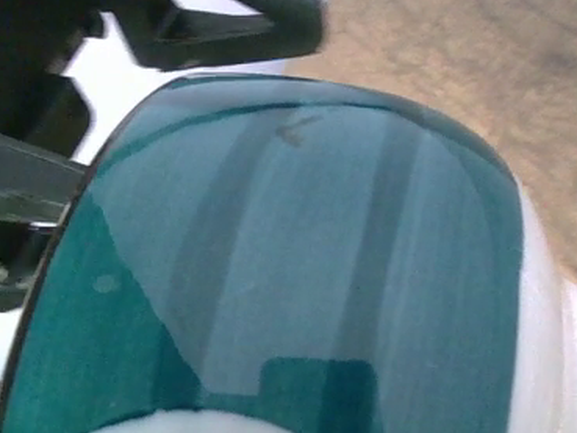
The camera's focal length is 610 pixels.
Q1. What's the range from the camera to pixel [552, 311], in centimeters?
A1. 6.8cm.

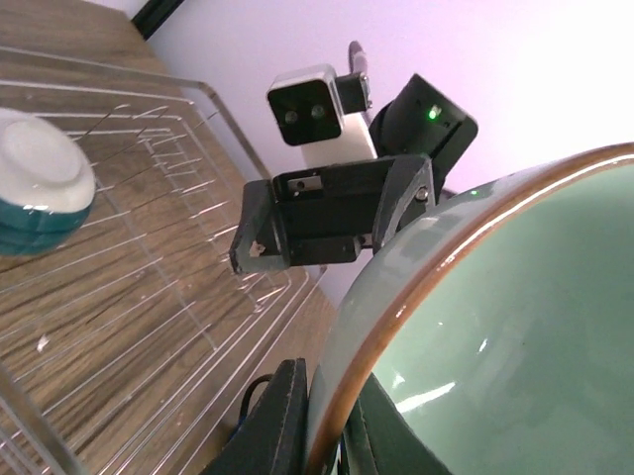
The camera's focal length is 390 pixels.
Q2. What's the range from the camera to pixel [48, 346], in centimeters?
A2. 31.0cm.

